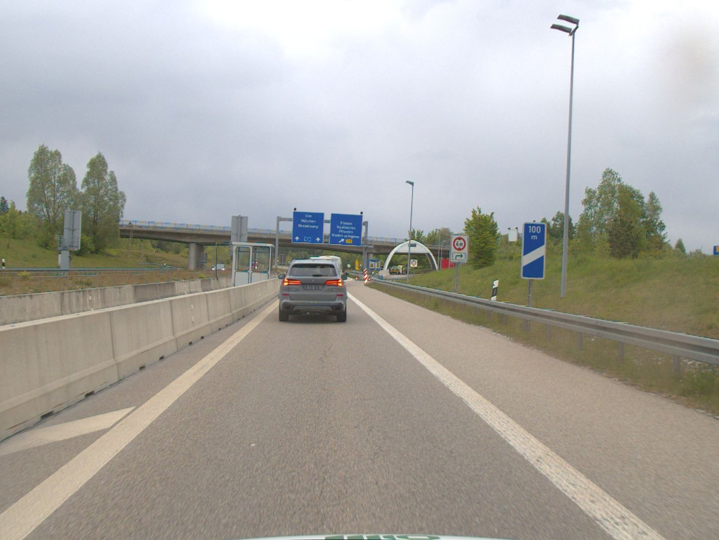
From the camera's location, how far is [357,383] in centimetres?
980

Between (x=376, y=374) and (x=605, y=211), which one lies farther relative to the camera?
(x=605, y=211)

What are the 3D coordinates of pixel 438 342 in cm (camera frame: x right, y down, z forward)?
(169, 148, 1552)

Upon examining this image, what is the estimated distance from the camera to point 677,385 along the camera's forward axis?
989cm

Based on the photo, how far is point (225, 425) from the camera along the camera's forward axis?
7064mm

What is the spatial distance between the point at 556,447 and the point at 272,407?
123 inches

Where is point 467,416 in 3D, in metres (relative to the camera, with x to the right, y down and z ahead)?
(1.15, 1.49, 7.79)

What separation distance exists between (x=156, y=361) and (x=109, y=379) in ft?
7.36

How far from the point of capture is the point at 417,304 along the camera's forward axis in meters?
31.4

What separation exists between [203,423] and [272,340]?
8286 mm

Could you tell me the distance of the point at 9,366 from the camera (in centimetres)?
649

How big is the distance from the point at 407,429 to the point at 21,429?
11.7ft

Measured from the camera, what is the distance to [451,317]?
79.1 ft

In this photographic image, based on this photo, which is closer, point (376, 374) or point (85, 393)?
point (85, 393)

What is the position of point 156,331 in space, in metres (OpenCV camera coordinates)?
(-3.31, 0.96, 11.76)

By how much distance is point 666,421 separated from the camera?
7.71 m

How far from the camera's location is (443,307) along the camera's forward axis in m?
28.7

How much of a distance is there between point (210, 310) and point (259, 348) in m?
3.19

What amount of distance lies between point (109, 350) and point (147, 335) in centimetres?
189

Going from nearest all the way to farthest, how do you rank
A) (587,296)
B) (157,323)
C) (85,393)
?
(85,393)
(157,323)
(587,296)

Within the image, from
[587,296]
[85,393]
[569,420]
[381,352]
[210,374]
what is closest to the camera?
[569,420]

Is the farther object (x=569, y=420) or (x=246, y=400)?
(x=246, y=400)

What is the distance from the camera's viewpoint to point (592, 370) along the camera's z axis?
11.5 m
